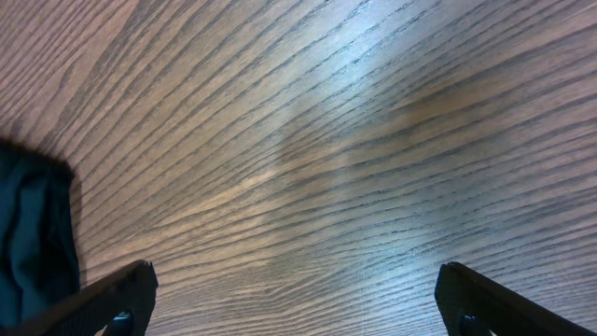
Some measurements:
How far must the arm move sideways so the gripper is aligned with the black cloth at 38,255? Left by 21.5 centimeters.
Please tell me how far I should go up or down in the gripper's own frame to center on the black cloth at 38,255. Down by 9.9 centimeters.
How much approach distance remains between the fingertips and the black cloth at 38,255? 12.3 centimeters.
